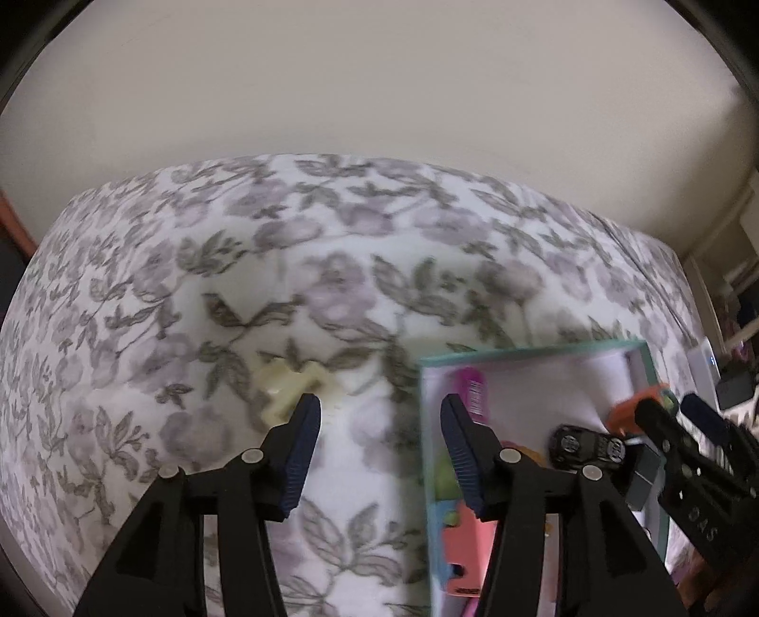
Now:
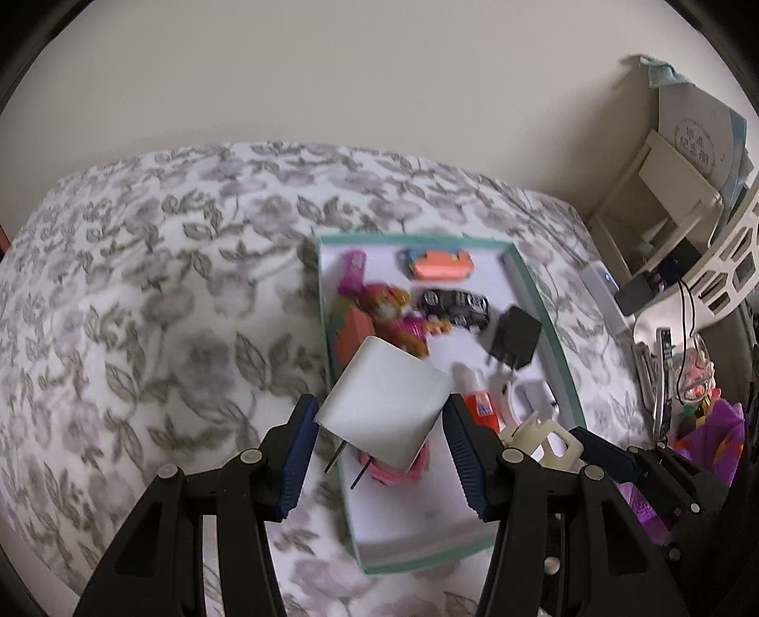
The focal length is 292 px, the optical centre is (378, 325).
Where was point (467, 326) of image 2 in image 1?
hidden
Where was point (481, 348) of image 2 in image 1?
hidden
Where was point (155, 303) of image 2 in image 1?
[178, 429]
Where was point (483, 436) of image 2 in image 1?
on the gripper
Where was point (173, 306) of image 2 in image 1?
[203, 439]
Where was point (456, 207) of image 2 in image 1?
[578, 272]
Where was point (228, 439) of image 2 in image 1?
[300, 612]
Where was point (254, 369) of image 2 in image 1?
[330, 547]
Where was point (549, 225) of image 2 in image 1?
[661, 286]
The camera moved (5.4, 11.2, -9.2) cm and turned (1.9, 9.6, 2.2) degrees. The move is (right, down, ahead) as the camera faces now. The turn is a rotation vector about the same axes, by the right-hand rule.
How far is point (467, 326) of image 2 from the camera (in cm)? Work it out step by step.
Match in image 1: hidden, so can't triangulate
Depth by eye ≈ 27.4 cm
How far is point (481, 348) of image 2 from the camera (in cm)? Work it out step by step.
Match in image 1: hidden, so can't triangulate
Depth by eye ≈ 27.2 cm
